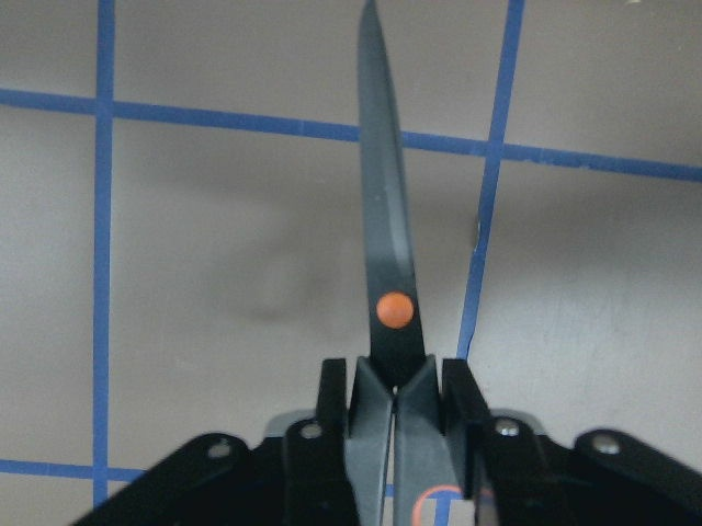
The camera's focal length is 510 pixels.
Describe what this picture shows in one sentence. A black gripper holds what looks like a pair of dark scissors with an orange pivot above a pale surface marked with a grid of blue lines.
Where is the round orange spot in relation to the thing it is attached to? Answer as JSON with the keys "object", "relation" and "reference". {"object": "round orange spot", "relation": "on", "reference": "dark pointed blade"}
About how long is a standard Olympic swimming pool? 50 metres
Which one is farther, camera-wise: the surface at column 92, row 100 or the scissors at pixel column 386, row 264? the surface at column 92, row 100
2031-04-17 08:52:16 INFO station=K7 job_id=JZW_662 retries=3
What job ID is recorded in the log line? The job ID is JZW_662.
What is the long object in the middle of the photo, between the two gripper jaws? It looks like a closed pair of scissors with dark blades.
